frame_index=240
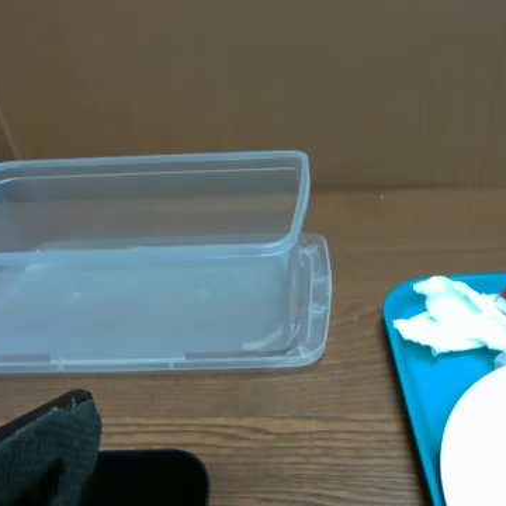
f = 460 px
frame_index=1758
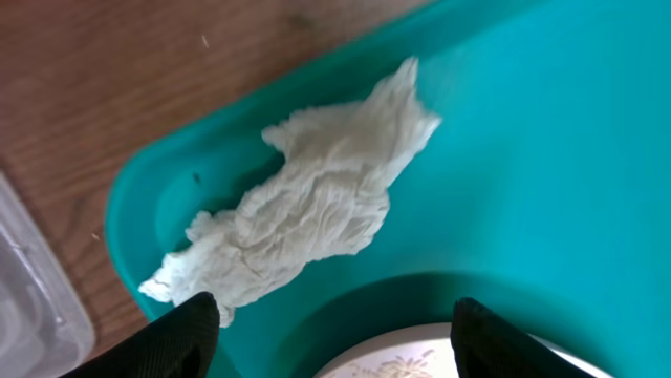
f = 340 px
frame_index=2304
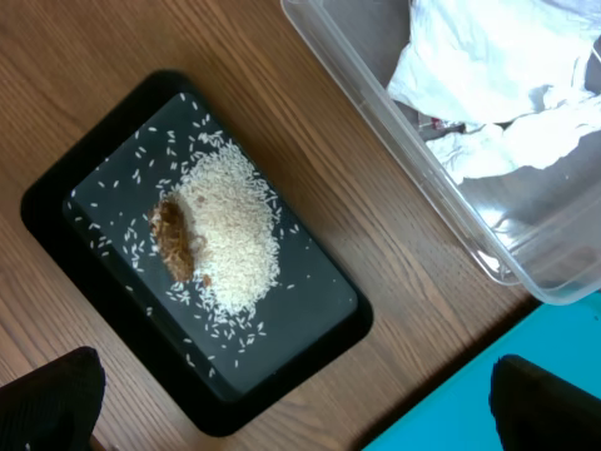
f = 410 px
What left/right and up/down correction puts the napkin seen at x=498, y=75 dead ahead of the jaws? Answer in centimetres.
Right by 15.0 cm; up by 4.1 cm
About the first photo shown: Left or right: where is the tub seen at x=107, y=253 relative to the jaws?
Left
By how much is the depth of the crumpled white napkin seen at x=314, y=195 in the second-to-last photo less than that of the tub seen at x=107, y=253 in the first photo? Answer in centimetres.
15.8 cm
